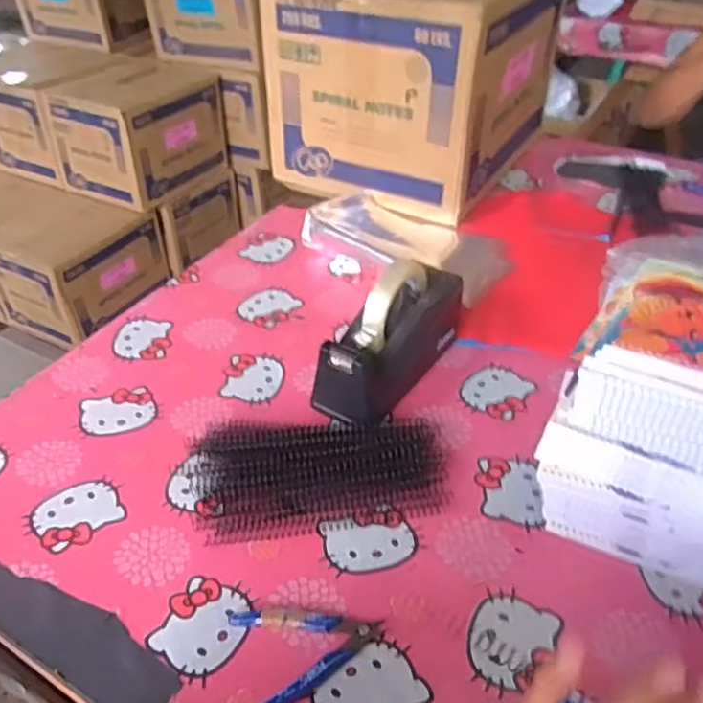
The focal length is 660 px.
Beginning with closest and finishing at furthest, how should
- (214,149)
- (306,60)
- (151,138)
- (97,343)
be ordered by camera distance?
(97,343) < (306,60) < (151,138) < (214,149)

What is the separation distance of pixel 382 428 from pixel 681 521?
0.927 ft

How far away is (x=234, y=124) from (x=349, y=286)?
5.469 ft

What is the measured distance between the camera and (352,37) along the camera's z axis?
3.173 ft

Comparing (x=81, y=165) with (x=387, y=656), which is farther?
(x=81, y=165)

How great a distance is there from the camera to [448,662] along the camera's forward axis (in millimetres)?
499

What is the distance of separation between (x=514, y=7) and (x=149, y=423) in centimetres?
75.1

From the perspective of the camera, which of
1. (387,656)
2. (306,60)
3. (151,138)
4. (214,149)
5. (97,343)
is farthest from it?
(214,149)

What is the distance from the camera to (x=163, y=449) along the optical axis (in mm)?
669

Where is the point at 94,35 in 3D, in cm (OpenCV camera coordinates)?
(-97.9, -119.1, 256.9)

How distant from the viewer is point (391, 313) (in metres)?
0.710

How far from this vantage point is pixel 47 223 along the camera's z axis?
6.667 ft

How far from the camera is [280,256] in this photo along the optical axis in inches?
38.92

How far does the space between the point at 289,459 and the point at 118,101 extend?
1.700m

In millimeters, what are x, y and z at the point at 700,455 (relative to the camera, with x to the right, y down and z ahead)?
(265, 80, 507)

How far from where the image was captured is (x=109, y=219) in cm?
204.5

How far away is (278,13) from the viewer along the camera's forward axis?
3.301 ft

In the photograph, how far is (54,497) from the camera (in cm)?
62.0

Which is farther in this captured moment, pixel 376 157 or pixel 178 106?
pixel 178 106

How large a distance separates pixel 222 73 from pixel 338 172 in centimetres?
139.5

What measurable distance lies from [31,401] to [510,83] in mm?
847

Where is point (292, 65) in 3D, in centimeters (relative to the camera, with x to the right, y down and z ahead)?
(-9.1, -43.3, 104.1)
